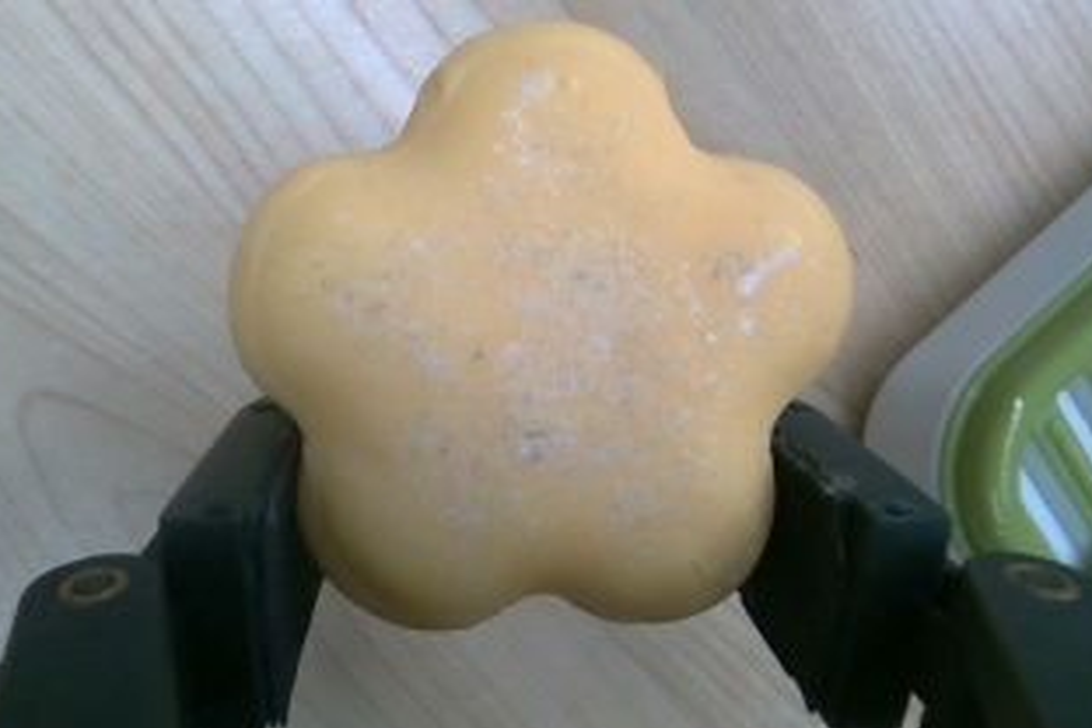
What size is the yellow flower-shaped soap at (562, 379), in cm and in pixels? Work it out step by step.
Actual size ~ 6.0 cm
Edges: (298, 170), (761, 537)
Size in pixels = sqrt((761 - 298)**2 + (537 - 170)**2) = 591 px
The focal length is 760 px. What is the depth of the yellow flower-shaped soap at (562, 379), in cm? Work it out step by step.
Distance = focal length * actual size / size in pixels = 760 * 6.0 / 591 = 7.7 cm
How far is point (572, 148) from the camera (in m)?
0.071
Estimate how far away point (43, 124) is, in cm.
12.0
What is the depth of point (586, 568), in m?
0.077
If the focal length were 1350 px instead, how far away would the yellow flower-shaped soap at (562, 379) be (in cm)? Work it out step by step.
Distance = focal length * actual size / size in pixels = 1350 * 6.0 / 591 = 13.7 cm
